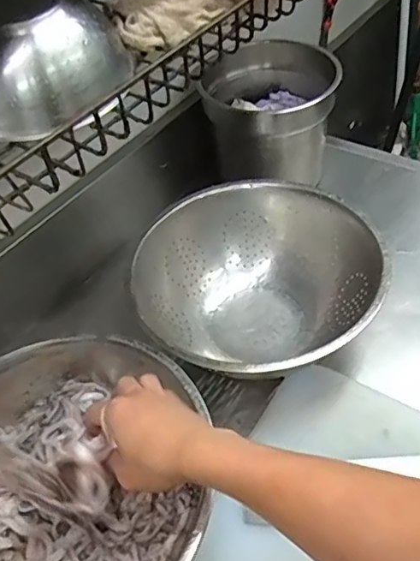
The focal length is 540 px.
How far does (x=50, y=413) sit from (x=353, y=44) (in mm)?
1300

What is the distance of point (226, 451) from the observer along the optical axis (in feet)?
1.39

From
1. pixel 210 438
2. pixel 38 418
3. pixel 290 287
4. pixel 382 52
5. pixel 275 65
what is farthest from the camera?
pixel 382 52

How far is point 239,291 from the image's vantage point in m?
0.84

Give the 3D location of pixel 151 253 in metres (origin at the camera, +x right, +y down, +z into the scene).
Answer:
(-0.081, -0.039, 0.758)

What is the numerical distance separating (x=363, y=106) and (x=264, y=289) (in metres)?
0.98

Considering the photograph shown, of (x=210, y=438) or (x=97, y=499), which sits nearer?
(x=210, y=438)

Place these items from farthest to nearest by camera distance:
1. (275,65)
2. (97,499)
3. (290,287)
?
1. (275,65)
2. (290,287)
3. (97,499)

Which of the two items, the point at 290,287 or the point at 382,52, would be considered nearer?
the point at 290,287

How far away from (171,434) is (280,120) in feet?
1.95

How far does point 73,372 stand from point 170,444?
0.28 metres

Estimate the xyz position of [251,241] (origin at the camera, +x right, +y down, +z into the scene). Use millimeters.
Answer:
(66, -62, 843)

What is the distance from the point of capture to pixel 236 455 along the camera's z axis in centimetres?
41.8

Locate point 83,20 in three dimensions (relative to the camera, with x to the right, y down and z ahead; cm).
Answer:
(-10.4, -21.2, 43.6)

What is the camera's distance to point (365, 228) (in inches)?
28.86

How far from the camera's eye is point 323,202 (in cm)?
77.1

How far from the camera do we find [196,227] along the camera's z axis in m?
0.81

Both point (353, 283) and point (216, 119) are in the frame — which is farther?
point (216, 119)

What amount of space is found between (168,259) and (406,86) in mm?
1141

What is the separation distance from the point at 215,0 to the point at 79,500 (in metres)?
0.49

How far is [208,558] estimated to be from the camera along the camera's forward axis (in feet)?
1.86

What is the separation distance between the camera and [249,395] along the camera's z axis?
699 millimetres

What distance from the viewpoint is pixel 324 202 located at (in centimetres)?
77.1
